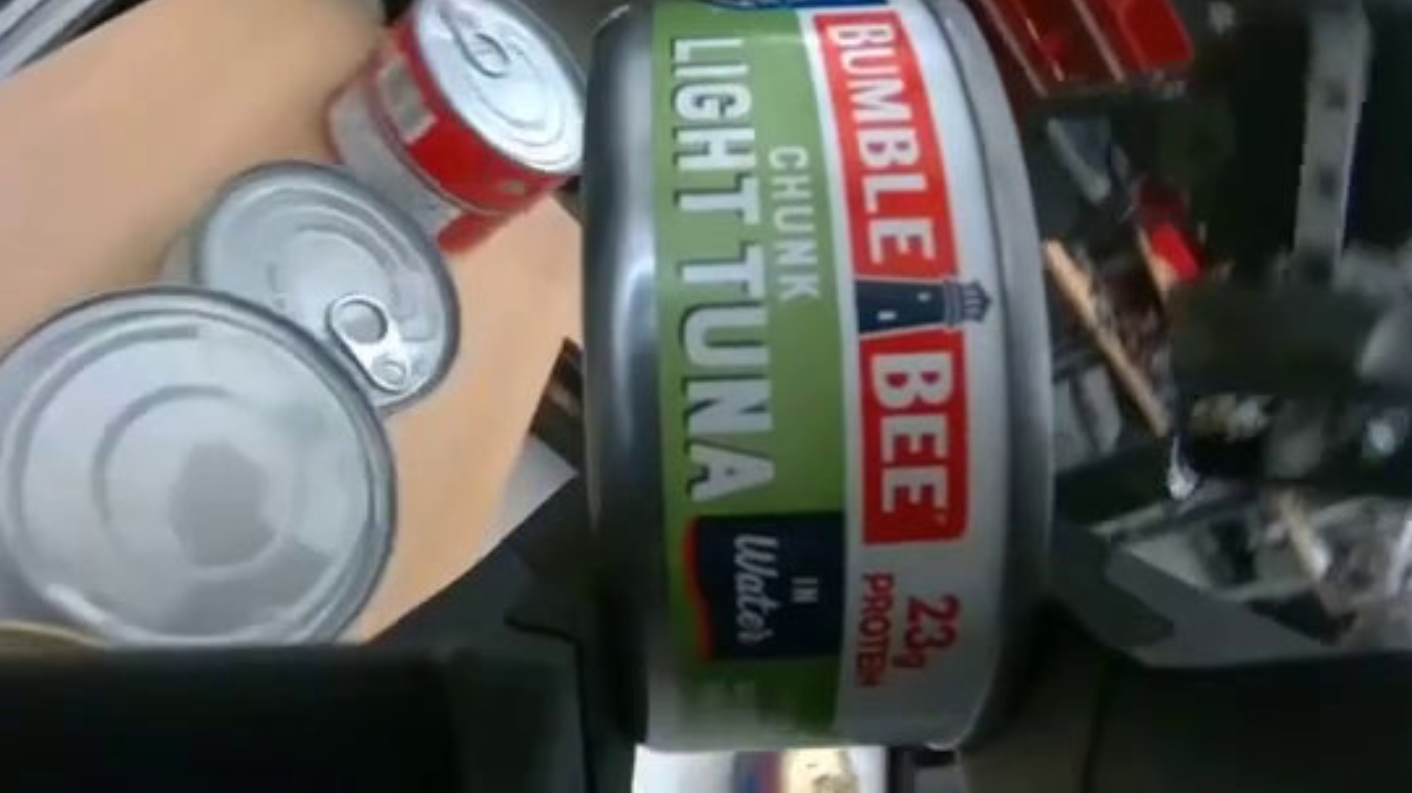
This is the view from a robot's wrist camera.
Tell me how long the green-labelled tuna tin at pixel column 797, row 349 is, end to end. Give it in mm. My estimate is 68mm.
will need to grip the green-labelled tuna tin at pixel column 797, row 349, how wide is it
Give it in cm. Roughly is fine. It's about 4cm across.
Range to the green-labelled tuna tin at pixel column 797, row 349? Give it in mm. The camera is 65mm from the green-labelled tuna tin at pixel column 797, row 349.
